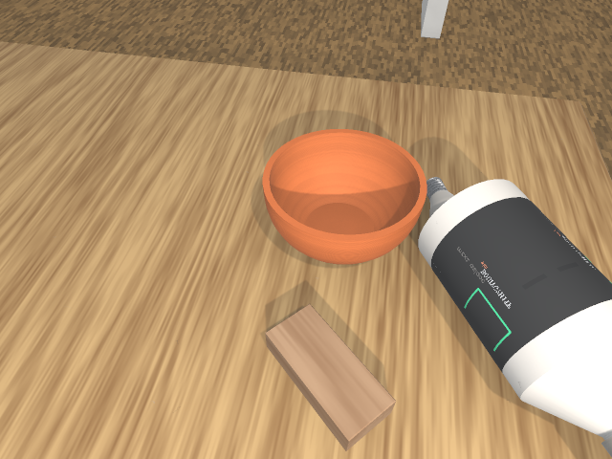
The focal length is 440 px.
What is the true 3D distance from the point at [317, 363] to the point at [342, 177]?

14.2 cm

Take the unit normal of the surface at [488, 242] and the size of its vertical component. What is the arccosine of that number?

35°

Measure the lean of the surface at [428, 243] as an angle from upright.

5°

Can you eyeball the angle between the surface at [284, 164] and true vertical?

6°

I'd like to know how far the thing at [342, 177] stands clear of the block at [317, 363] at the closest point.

2.7 cm

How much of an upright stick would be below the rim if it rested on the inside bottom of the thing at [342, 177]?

4.5 cm

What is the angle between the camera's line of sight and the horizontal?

49°

